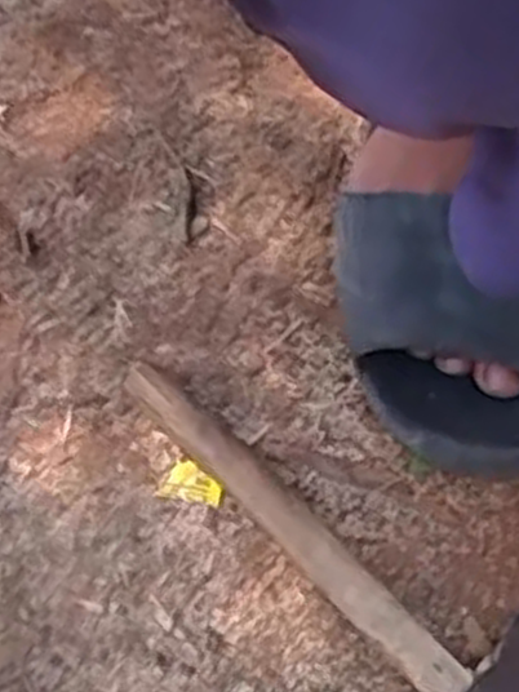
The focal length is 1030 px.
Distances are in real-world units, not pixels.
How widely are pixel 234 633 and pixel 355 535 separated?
3.07 inches

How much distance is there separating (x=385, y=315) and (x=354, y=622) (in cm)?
15.1

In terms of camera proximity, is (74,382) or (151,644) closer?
(151,644)

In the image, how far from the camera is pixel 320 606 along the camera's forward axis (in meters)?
0.504

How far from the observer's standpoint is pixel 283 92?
2.058ft

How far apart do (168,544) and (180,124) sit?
0.251m

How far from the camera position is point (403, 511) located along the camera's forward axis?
519 mm

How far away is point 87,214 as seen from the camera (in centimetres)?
60.6

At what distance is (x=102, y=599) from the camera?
515 millimetres

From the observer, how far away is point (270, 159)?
0.607 meters

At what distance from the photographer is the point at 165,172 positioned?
61.2cm

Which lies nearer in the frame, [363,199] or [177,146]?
[363,199]

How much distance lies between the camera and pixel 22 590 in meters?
0.521

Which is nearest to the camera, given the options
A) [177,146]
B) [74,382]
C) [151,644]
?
[151,644]

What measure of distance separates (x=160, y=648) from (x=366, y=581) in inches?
4.27

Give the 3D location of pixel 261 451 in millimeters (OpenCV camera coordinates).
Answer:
(1, 55, 534)

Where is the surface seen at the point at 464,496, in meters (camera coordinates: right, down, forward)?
(0.104, 0.077, 0.519)

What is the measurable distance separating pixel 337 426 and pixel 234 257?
0.379 feet

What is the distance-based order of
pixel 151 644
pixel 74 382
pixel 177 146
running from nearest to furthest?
pixel 151 644 → pixel 74 382 → pixel 177 146

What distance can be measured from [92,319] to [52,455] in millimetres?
80

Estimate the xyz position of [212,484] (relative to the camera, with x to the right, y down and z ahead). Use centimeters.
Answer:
(-2.4, 7.2, 53.4)

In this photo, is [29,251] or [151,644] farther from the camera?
[29,251]

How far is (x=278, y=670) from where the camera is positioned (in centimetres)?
49.4
